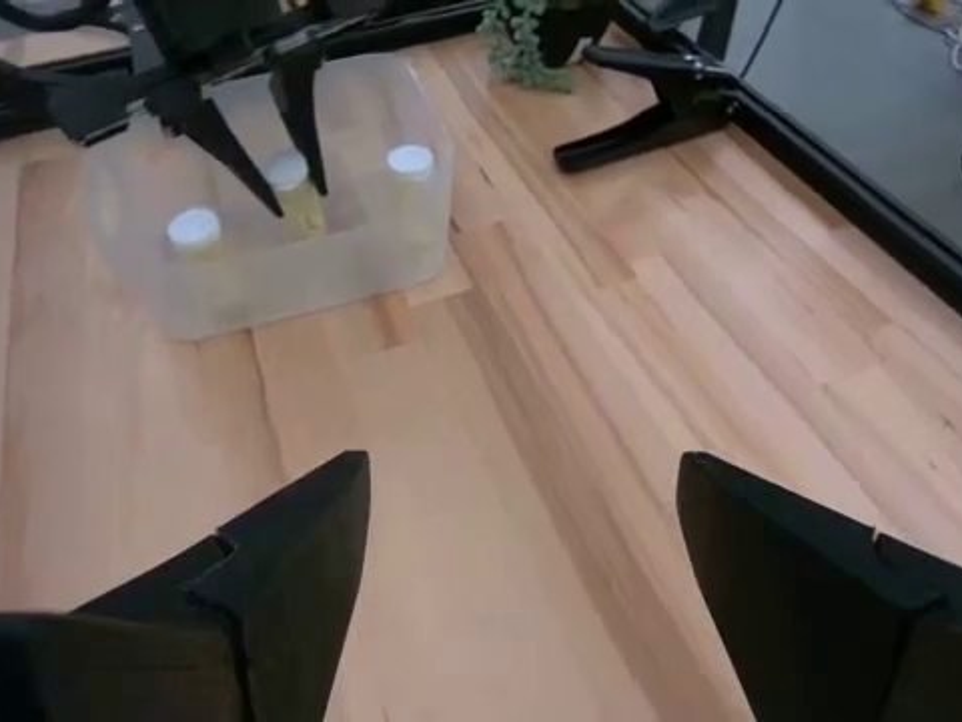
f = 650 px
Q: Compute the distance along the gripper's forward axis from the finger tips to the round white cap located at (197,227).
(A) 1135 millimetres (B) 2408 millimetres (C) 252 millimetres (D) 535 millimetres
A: C
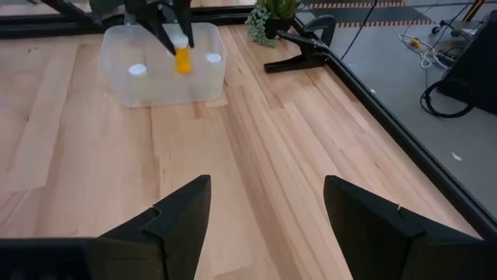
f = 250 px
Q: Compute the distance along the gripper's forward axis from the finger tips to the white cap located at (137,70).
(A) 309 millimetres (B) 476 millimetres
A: A
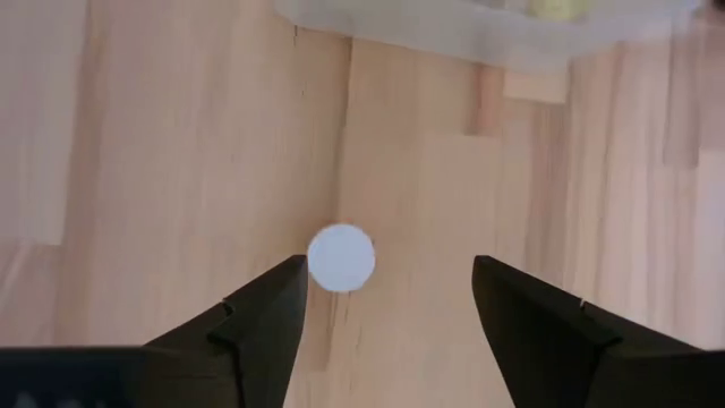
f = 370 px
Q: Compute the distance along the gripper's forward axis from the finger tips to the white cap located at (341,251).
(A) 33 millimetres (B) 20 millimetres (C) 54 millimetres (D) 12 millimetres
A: A
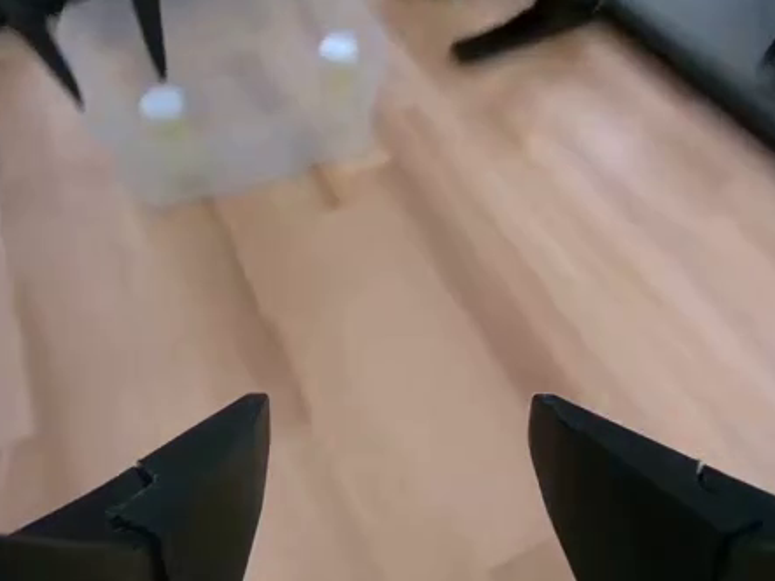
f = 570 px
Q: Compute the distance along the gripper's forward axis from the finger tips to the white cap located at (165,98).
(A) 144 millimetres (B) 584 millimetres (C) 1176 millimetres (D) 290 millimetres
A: D
